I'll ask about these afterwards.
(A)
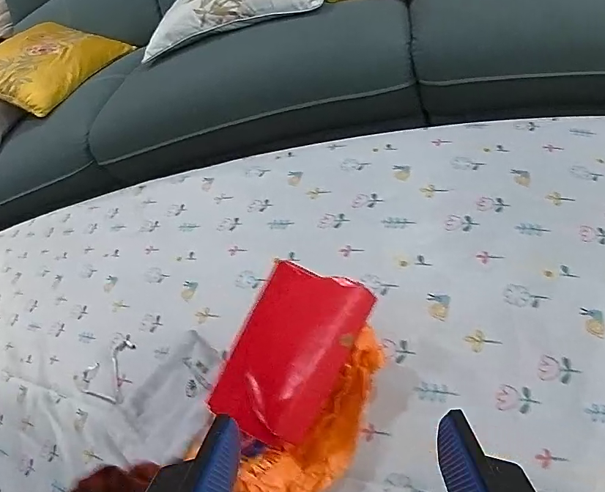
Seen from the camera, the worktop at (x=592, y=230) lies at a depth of 26.7 cm.
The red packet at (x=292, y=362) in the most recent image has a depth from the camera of 21.5 cm.
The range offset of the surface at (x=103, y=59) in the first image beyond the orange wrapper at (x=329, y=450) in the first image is 97.5 cm.
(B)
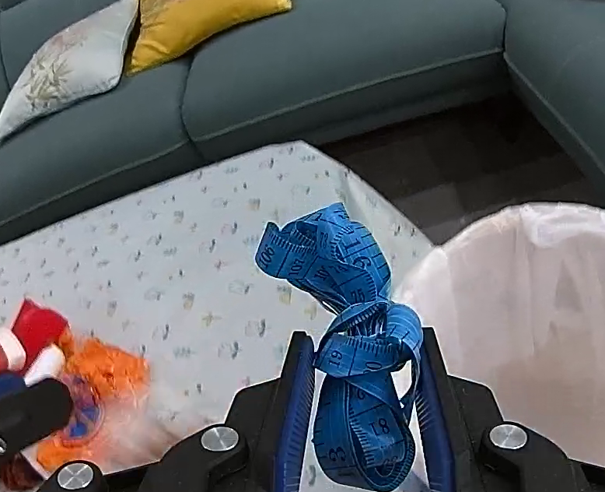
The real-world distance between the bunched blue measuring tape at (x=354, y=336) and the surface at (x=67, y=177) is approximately 102.8 cm.
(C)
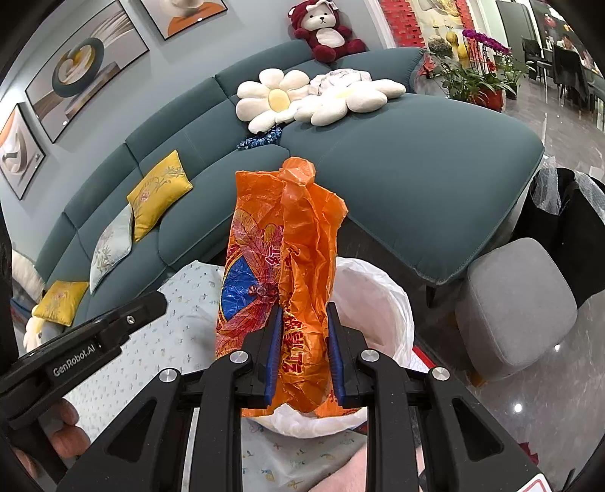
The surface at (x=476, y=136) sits 47.8 cm from the camera.
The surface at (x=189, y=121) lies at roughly 116.0 cm from the camera.
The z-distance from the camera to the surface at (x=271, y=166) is 90.1 cm.
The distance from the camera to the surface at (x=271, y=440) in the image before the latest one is 8.3 cm.
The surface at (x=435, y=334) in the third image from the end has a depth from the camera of 25.7 cm.
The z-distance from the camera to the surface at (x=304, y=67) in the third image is 119.9 cm.
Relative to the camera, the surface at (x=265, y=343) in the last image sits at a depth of 8.7 cm.
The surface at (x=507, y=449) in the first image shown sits 19.7 cm from the camera.
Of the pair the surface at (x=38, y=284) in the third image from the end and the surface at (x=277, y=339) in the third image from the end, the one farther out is the surface at (x=38, y=284) in the third image from the end.
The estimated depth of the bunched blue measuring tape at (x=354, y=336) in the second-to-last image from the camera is 11.4 cm.
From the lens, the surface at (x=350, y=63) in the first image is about 73.6 cm away.
